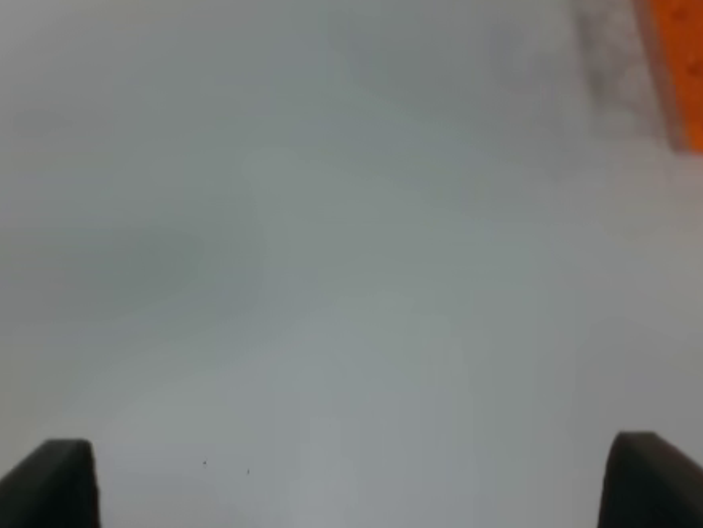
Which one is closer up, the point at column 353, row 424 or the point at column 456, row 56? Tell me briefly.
The point at column 353, row 424.
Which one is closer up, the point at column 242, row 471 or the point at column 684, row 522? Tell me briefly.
The point at column 684, row 522.
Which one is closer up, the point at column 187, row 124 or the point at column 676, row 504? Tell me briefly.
The point at column 676, row 504.
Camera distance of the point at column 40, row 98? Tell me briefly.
44.7 centimeters, roughly.
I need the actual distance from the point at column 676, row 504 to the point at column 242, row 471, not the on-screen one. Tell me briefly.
Looks like 27.7 centimeters.
